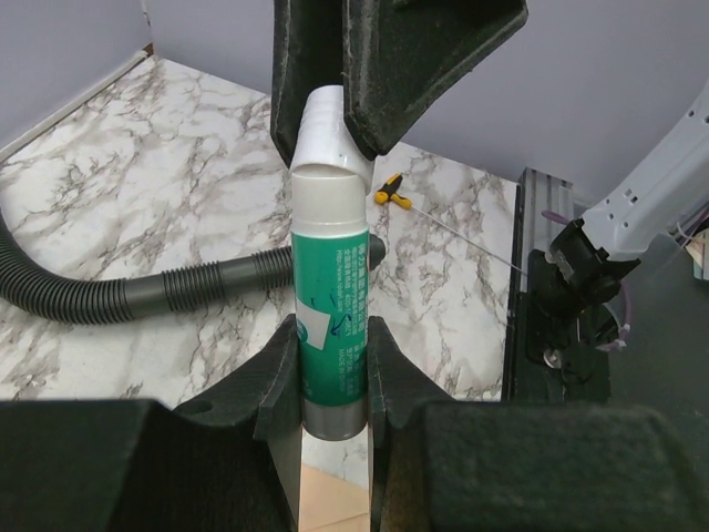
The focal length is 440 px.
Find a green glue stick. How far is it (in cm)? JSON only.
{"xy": [330, 174], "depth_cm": 9.9}
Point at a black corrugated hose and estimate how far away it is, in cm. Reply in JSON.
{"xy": [50, 296], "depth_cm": 43.2}
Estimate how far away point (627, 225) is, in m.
0.448
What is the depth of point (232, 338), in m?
0.489
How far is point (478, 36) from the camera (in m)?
0.126
